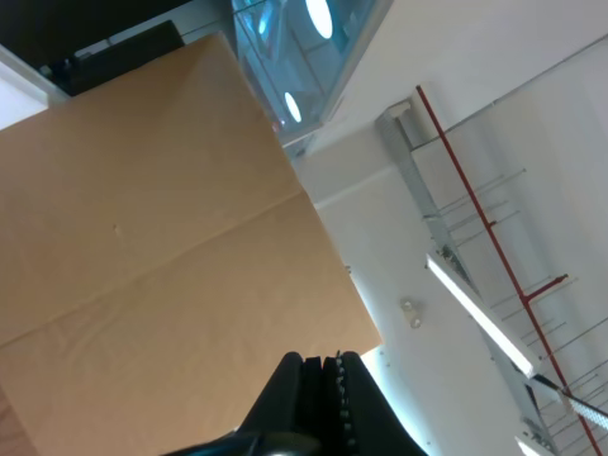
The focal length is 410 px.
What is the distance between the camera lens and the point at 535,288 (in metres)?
3.33

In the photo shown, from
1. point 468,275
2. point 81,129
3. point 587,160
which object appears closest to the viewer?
point 81,129

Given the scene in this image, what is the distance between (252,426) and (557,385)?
12.453 feet

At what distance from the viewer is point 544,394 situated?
10.674 ft

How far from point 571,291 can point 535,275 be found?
30.4cm

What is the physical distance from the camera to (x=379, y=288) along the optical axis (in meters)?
3.52

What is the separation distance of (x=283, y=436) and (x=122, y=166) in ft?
3.17

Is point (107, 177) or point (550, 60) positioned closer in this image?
point (107, 177)

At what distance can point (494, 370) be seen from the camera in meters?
3.57

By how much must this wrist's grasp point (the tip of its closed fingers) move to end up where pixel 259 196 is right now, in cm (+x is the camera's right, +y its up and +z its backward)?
(-10.6, 10.5, -86.0)

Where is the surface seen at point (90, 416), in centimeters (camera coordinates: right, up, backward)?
(-46.9, -41.4, -91.9)

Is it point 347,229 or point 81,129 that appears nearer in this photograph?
point 81,129

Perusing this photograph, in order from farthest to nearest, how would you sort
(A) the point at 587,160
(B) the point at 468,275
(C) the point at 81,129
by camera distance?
1. (B) the point at 468,275
2. (A) the point at 587,160
3. (C) the point at 81,129

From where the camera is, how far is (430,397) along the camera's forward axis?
351.7cm

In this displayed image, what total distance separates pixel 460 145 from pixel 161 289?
3020mm

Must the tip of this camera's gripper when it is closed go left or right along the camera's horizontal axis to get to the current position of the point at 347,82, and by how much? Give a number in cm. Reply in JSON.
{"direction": "right", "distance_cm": 22.4}

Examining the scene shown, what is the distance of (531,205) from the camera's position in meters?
3.22

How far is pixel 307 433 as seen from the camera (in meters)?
0.07

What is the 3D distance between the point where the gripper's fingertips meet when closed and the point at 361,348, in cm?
91.8

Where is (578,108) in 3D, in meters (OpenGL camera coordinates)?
(1.739, 0.760, -2.517)

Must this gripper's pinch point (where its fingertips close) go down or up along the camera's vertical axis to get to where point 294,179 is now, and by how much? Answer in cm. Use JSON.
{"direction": "up", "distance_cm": 14.7}

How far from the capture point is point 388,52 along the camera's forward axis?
187.1 centimetres

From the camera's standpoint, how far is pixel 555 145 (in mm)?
2784

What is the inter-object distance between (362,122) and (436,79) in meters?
0.75

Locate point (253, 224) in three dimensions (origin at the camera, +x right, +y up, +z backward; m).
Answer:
(-0.114, 0.007, -0.955)

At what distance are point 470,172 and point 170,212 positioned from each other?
297.9 cm
